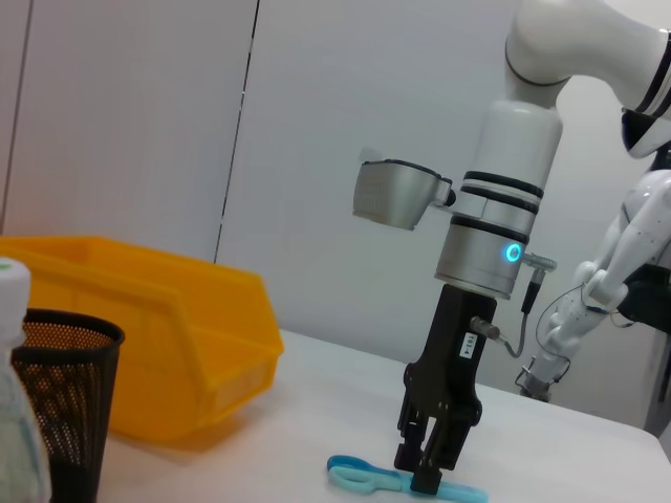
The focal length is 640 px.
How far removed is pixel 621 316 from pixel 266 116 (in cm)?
145.1

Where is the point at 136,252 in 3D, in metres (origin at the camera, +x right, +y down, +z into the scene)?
(-0.175, -0.002, 0.585)

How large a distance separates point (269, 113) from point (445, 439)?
0.540m

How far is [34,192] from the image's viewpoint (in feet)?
1.834

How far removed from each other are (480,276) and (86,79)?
1.305 feet

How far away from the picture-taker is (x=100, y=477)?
38.2 centimetres

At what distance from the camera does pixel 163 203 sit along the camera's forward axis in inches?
29.52

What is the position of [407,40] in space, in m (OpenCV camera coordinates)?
(0.100, -0.273, 0.819)

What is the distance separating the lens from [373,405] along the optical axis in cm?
64.0

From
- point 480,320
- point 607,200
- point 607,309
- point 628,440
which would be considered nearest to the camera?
point 480,320

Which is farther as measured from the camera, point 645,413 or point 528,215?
point 645,413

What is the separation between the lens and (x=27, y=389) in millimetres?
326

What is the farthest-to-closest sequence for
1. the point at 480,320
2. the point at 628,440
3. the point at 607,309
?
the point at 607,309 > the point at 628,440 > the point at 480,320

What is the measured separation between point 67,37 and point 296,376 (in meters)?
0.391

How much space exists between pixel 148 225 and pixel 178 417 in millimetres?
333

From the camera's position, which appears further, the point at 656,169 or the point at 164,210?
the point at 656,169

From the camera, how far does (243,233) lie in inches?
34.70

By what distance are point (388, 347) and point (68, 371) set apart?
567 millimetres

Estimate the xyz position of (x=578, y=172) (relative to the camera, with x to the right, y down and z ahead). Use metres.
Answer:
(0.788, -0.259, 2.032)

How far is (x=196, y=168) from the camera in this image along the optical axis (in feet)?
2.636

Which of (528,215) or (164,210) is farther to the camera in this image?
(164,210)

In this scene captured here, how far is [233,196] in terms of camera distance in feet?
2.884

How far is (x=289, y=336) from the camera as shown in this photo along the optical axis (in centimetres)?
83.8
